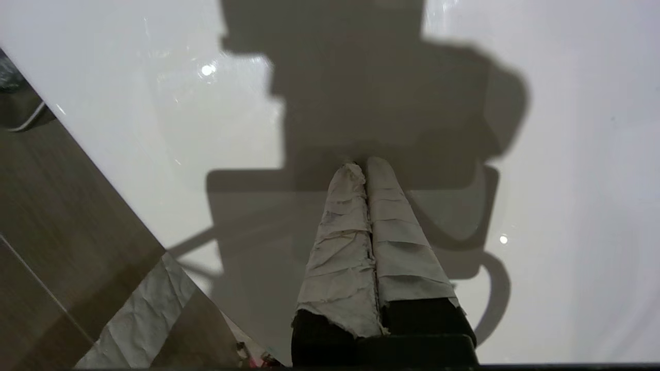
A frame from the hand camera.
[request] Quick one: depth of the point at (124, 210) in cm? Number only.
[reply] 58.8
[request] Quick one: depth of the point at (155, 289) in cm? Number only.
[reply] 46.0
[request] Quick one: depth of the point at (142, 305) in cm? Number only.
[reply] 42.8
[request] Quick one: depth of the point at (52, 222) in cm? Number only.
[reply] 45.1
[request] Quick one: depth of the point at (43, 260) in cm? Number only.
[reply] 42.5
